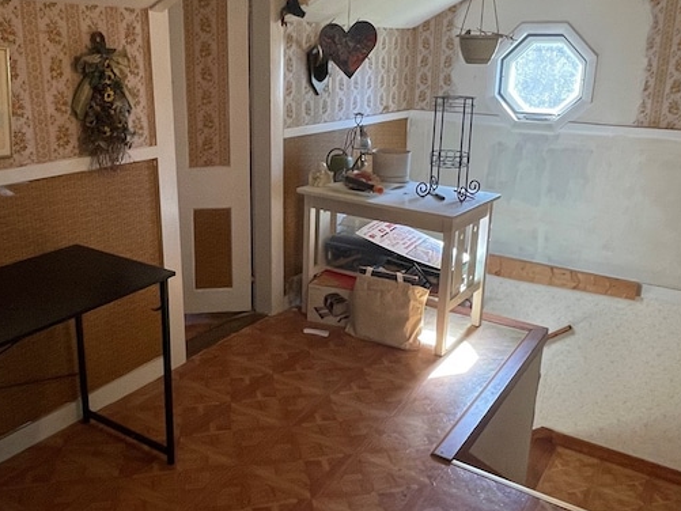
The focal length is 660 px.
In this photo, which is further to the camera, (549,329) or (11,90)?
(549,329)

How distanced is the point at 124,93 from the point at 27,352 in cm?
103

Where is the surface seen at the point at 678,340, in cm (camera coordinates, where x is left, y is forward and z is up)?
(-198, 399, -50)

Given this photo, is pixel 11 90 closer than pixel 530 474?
Yes

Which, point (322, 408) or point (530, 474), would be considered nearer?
point (322, 408)

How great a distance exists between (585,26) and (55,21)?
119 inches

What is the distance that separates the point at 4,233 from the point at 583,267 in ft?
11.1

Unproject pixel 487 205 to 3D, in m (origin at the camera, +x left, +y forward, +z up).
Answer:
(-0.73, 3.33, 0.25)

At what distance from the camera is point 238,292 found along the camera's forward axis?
3.68m

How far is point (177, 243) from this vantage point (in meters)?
2.91

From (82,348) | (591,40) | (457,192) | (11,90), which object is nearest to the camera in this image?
(11,90)

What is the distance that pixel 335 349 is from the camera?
10.8 feet

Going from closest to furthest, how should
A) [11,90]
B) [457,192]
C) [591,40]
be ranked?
[11,90]
[457,192]
[591,40]

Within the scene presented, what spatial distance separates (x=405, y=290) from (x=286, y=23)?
58.0 inches

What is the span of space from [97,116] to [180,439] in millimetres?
1261

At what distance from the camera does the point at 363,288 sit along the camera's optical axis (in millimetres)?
3298

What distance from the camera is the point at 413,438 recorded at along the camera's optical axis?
8.55 feet

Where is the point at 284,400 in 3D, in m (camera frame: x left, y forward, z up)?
(0.24, 2.82, -0.62)

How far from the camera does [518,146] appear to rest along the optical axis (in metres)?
4.29

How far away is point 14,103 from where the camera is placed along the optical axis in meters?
2.14

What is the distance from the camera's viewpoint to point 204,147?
11.2 feet

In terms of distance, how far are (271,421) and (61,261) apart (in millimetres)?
1033

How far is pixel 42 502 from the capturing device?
7.11 ft
